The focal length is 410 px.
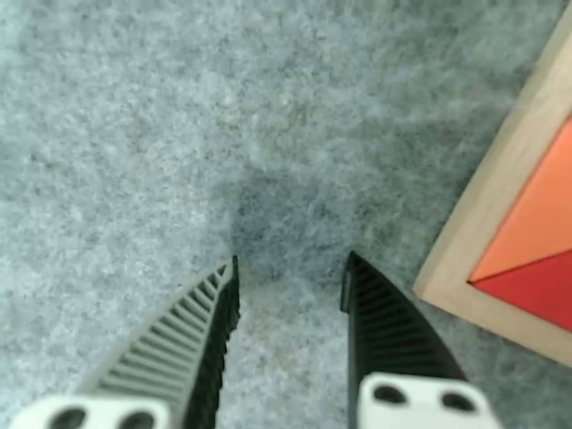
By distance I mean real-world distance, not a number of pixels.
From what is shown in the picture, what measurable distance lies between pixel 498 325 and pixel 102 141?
0.118 m

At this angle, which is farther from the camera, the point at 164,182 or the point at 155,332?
the point at 164,182

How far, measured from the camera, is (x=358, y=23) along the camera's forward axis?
101 mm

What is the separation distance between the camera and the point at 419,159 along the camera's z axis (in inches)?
4.25

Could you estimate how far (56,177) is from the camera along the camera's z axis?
4.48 inches

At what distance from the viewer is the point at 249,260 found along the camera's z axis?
11.6cm

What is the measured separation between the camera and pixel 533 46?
101mm

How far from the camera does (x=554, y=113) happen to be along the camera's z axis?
0.097m

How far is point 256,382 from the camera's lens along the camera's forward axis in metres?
0.125

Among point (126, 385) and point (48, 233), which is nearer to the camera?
point (126, 385)

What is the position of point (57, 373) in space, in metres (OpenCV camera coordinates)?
(-0.069, 0.051, 0.128)

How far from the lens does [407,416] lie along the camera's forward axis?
67mm

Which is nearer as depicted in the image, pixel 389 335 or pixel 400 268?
pixel 389 335

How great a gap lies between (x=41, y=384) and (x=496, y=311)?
0.451 feet

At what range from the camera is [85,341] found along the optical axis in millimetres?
125

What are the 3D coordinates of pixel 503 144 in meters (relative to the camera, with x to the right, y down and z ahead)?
(0.056, -0.016, 0.101)

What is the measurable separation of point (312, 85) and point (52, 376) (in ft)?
0.389

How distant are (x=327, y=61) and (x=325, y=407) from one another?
0.101m

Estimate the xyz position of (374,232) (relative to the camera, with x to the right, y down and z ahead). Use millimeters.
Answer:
(27, 6, 113)

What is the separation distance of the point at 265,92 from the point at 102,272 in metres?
0.070

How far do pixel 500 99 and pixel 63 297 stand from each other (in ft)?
0.438
